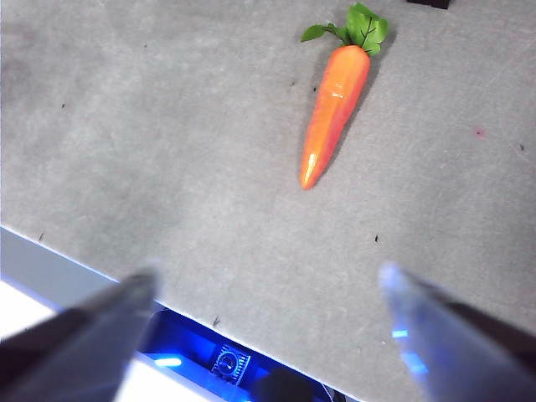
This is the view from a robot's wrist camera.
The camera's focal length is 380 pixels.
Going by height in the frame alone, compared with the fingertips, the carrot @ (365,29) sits higher.
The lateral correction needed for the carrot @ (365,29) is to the right.
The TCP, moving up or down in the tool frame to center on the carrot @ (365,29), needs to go 9 cm up.
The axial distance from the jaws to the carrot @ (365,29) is 28 cm.
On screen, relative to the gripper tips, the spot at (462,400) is lower.
